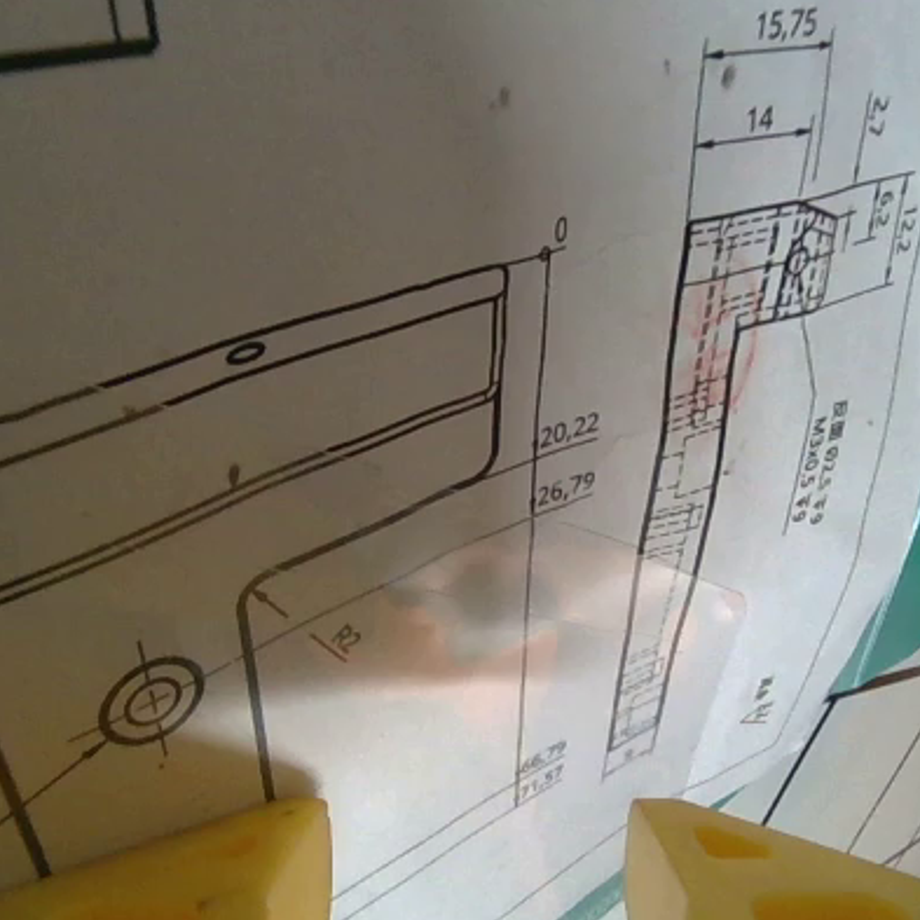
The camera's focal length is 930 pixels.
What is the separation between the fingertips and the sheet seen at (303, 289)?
59 mm.
